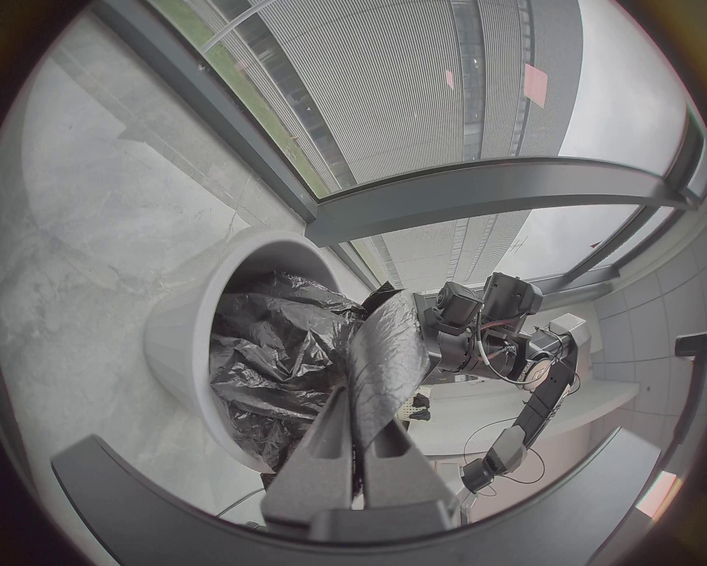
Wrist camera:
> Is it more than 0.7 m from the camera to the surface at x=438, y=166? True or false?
False.
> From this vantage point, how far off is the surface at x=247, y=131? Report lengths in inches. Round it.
About 14 in from the camera.
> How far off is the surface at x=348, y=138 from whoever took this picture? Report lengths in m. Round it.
That's 0.45 m.
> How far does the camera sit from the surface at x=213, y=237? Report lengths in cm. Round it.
32 cm from the camera.
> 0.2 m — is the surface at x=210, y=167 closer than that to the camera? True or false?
False.
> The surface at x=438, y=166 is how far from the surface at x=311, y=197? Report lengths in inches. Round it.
It's about 17 in.
